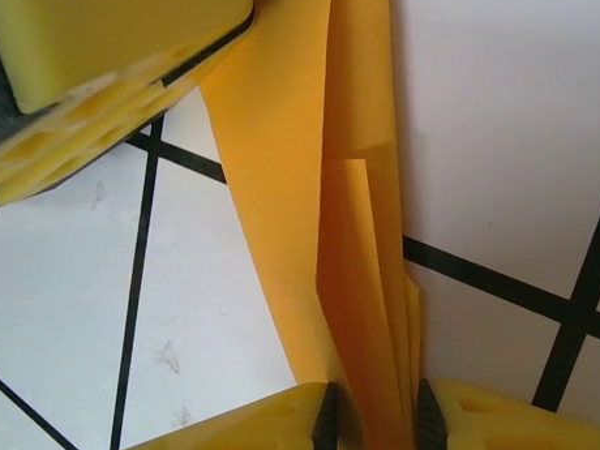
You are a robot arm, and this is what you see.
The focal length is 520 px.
the orange-yellow paper sheet near <299, 99> sideways correction ... 1.5 centimetres to the left
the orange-yellow paper sheet near <299, 99> offset above or below gripper aim (wrist camera) ... 4.9 centimetres up
sensor-to-orange-yellow paper sheet near <299, 99> distance ... 9.4 centimetres
